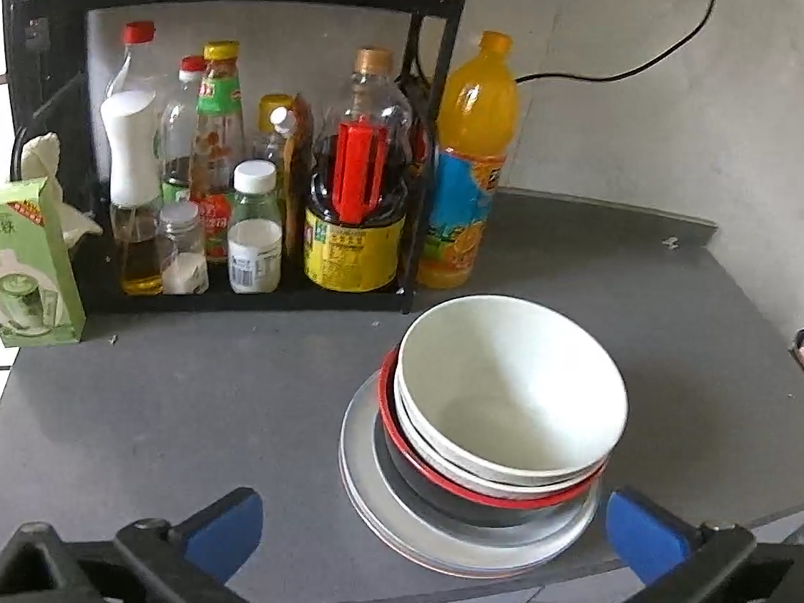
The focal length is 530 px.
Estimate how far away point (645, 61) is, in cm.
62.3
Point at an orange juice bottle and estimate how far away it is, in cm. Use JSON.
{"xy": [479, 99], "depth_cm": 46.4}
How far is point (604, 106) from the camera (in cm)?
67.0
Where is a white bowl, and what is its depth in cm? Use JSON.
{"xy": [499, 380], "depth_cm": 42.1}
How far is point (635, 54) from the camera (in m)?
0.613
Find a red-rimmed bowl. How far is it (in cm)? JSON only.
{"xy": [392, 429], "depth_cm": 33.8}
